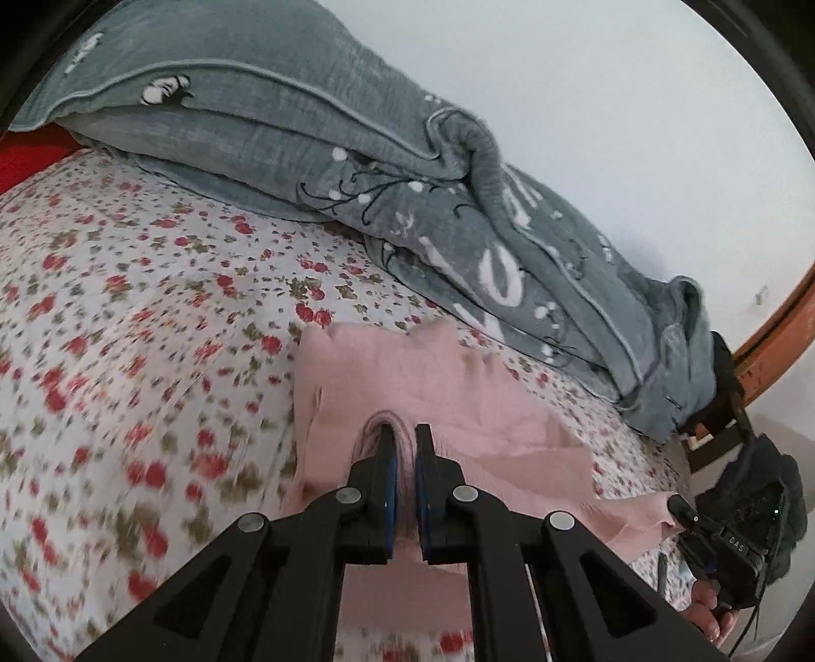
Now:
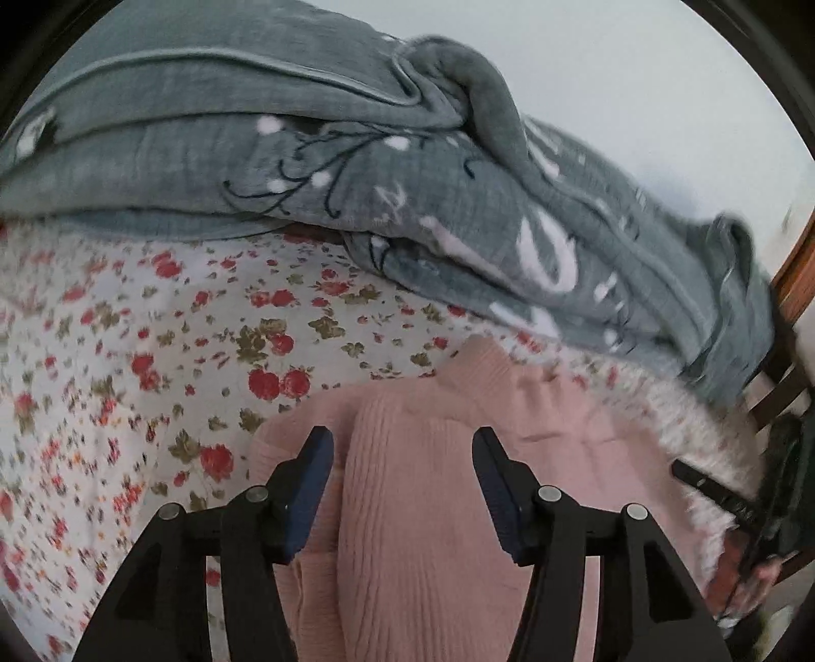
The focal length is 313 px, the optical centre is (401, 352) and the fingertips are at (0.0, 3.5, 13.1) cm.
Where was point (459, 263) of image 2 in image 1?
[438, 271]
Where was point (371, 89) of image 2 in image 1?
[408, 143]
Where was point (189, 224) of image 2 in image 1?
[261, 201]
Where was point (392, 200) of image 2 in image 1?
[405, 222]
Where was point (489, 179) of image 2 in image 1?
[469, 220]
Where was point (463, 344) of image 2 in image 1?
[431, 323]
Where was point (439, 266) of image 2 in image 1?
[425, 272]
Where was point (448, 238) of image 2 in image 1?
[434, 253]
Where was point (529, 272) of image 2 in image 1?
[485, 286]
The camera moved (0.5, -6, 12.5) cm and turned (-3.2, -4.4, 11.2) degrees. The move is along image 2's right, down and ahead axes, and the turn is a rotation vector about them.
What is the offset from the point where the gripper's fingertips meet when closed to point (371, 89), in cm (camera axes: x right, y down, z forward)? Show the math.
Same point in image 1: (408, 143)
Lens distortion: too large to triangulate
Estimated depth ≈ 19.0 cm
Right of the camera ≈ -2.5 cm
Down from the camera ≈ -21.8 cm
From the fingertips = (right, down, depth) − fingertips = (-2.5, -21.8, 19.0) − (0.0, 3.5, 13.1) = (-2.5, -25.3, 5.9) cm
If I closed now, would that point be between the fingertips? no
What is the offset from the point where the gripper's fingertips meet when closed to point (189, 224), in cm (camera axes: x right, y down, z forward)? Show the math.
Same point in image 1: (261, 201)
Lens distortion: too large to triangulate
Estimated depth ≈ 22.1 cm
Right of the camera ≈ -19.5 cm
Down from the camera ≈ -11.8 cm
From the fingertips = (right, down, depth) − fingertips = (-19.5, -11.8, 22.1) − (0.0, 3.5, 13.1) = (-19.5, -15.3, 9.0) cm
If I closed now, would that point be between the fingertips? no
